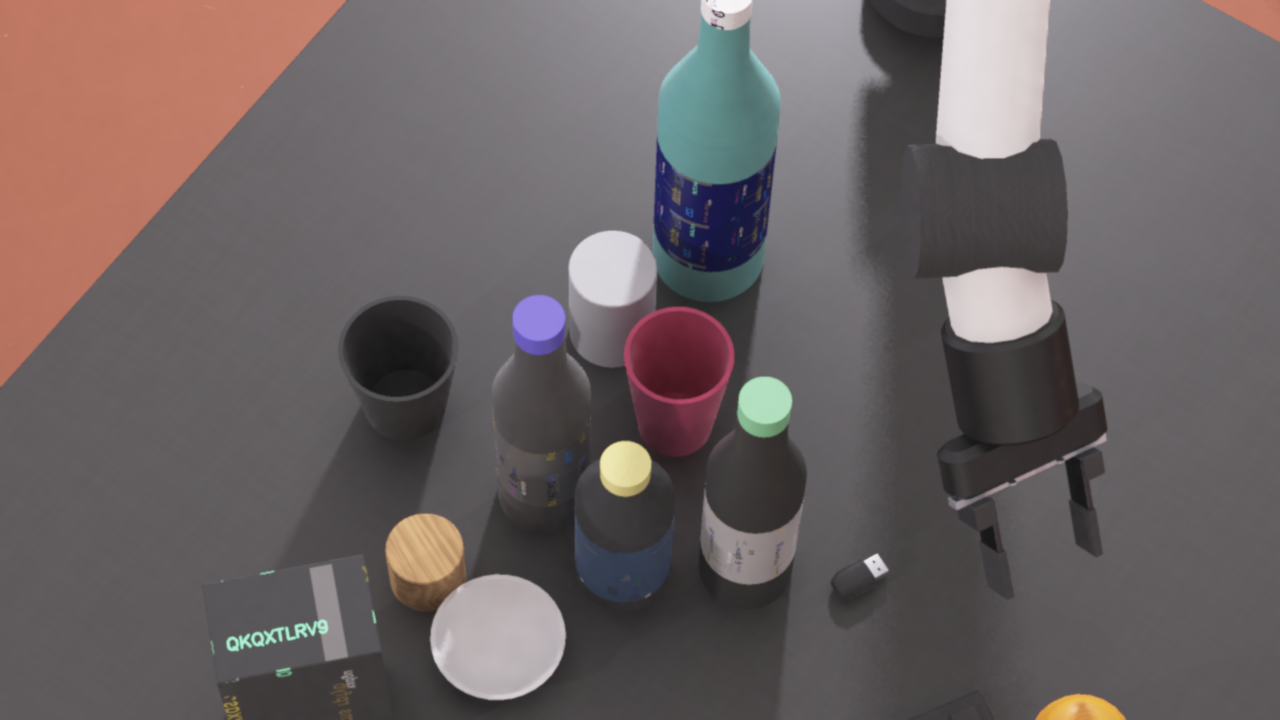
Estimate the true distance between the cup at 400,364 and the bottle at 753,501.
Answer:
About 31 cm
How broad is the bowl?
Answer:
About 8 cm
Depth of the bottle at 753,501 from the viewer?
Answer:
About 163 cm
